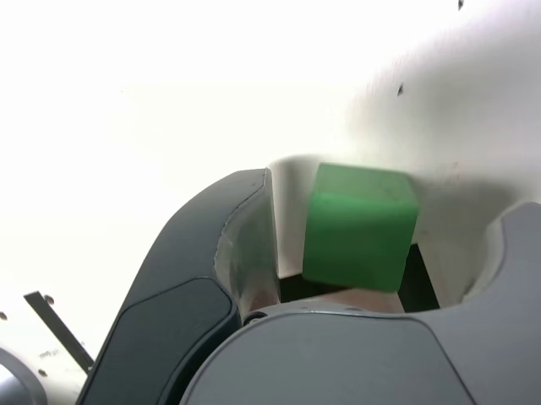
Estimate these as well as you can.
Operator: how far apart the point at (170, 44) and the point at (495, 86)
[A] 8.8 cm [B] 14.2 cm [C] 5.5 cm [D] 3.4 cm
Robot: B
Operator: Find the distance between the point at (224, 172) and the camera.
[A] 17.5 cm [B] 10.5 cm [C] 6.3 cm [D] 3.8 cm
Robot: A
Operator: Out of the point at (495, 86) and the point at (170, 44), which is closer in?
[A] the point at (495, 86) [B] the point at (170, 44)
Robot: A
